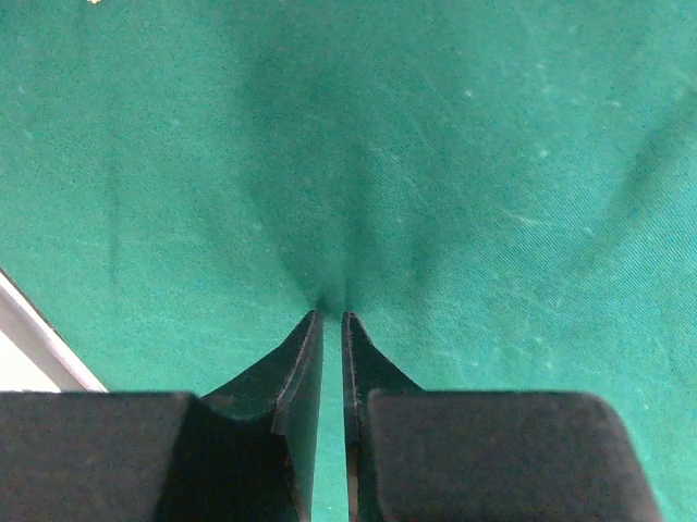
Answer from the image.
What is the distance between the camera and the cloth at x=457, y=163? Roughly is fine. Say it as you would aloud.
One hundred twenty-five millimetres.
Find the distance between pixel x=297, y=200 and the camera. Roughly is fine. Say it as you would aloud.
One hundred thirty-six millimetres.
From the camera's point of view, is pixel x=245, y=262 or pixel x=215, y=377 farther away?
Pixel x=215, y=377.
